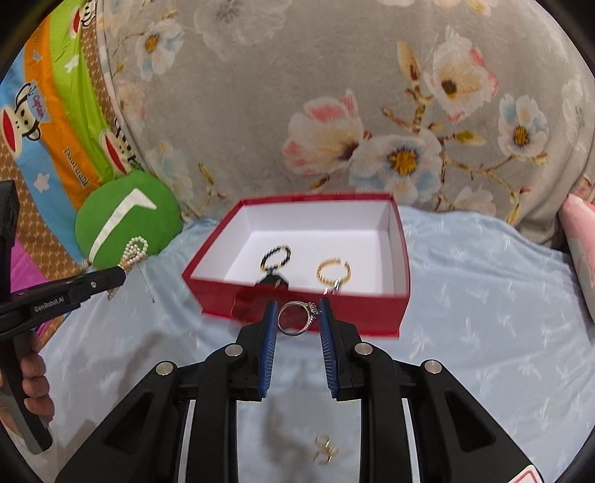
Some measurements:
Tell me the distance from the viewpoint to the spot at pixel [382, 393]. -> 52 millimeters
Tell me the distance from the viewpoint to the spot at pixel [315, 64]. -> 317 millimeters
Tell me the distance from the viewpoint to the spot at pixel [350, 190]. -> 510 millimeters
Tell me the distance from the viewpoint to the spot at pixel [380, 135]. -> 400 millimeters
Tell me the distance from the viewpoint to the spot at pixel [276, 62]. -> 325 millimeters
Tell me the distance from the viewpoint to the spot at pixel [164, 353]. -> 296 millimeters
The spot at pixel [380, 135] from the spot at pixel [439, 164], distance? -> 148 millimeters
